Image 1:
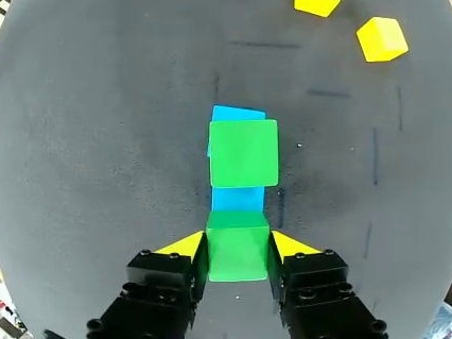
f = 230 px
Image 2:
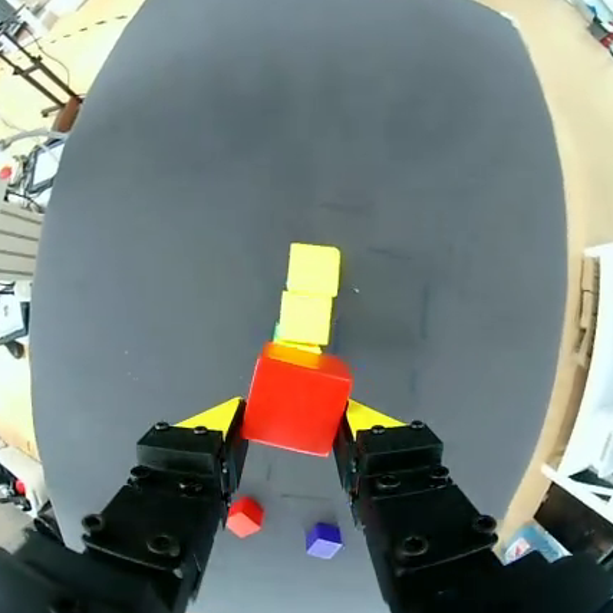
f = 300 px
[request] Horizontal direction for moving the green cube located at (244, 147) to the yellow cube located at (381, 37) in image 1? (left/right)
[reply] right
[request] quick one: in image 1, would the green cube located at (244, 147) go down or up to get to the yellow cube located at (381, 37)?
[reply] up
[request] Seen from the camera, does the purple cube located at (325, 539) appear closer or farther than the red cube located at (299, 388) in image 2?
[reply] farther
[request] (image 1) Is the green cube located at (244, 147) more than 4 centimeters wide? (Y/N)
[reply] N
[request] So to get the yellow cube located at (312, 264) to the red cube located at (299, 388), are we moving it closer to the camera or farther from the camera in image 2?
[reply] closer
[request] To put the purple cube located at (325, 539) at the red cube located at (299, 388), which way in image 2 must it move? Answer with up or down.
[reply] up
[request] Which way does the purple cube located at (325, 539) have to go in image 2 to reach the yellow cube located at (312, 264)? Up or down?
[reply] up
